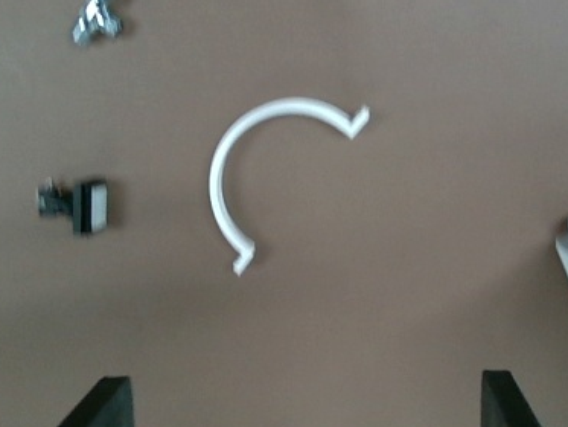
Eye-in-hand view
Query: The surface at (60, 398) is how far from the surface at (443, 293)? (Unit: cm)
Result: 40.9 cm.
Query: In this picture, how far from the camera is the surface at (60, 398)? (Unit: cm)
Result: 65.0 cm.
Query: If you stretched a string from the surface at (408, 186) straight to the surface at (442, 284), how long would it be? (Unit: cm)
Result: 10.7 cm.
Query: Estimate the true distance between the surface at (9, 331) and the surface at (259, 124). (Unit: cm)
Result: 33.0 cm.
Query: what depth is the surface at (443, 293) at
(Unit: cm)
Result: 59.6 cm.
